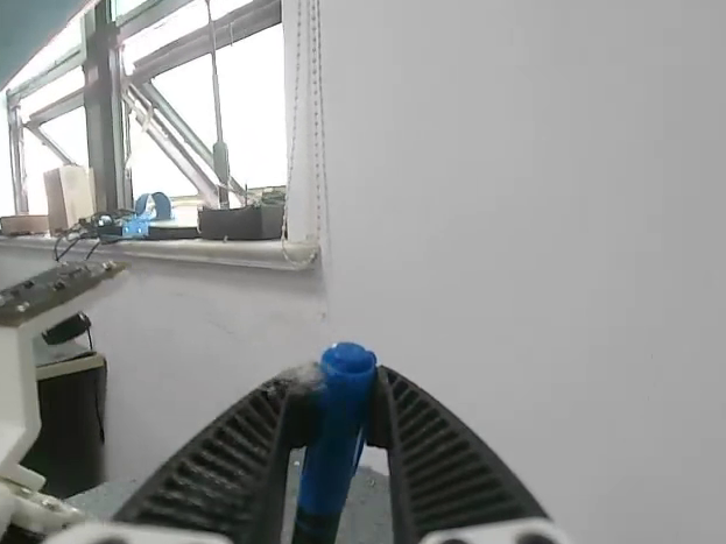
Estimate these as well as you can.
<question>Which is the closer of the two, the surface at (215, 283) or the surface at (717, 333)?</question>
<answer>surface at (717, 333)</answer>
<question>Next: the surface at (480, 358) or the surface at (173, 71), which is closer to the camera?</question>
<answer>surface at (480, 358)</answer>
<question>How far is the surface at (215, 283) from the surface at (717, 333) in centimeters? Leave out the unit.</question>
<answer>60.9</answer>
<question>Work out how far the surface at (374, 22) is from the surface at (688, 84). Answer in centimeters. Leave out the unit.</question>
<answer>30.8</answer>
<question>Find the depth of the surface at (688, 84). Answer in centimeters. Leave out the unit.</question>
<answer>37.0</answer>
<question>How far back from the lens is the surface at (374, 22) in centimeters? Leave out the unit.</question>
<answer>54.7</answer>
<question>distance the surface at (480, 358) and the surface at (429, 9)
Answer in centimeters. Leave out the unit.</question>
<answer>33.6</answer>
<question>If I'm looking through this camera, how far away is the surface at (429, 9) in centimeters? Leave out the unit.</question>
<answer>50.3</answer>
